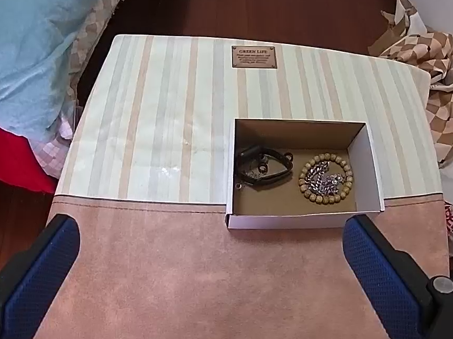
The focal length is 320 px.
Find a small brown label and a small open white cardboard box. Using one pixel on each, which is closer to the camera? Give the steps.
Small brown label: at (255, 57), depth ~ 53.2 cm
Small open white cardboard box: at (283, 221), depth ~ 33.9 cm
Comparison: 33.9 < 53.2
Answer: small open white cardboard box
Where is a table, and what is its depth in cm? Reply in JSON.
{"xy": [197, 317], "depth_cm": 32.8}
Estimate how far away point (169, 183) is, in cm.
42.1
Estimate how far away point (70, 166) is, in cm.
43.4
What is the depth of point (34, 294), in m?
0.072
